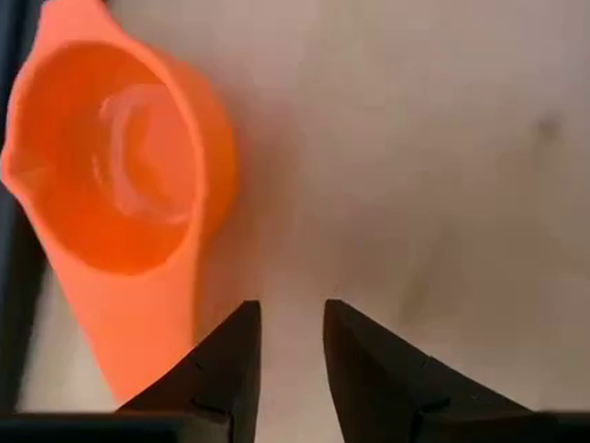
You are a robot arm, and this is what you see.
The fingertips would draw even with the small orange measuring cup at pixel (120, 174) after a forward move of 35 millimetres.
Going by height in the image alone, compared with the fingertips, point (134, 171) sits higher.
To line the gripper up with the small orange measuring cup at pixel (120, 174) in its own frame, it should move 51 millimetres to the left and 31 millimetres up.
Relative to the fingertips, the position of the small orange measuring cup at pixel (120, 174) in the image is higher.
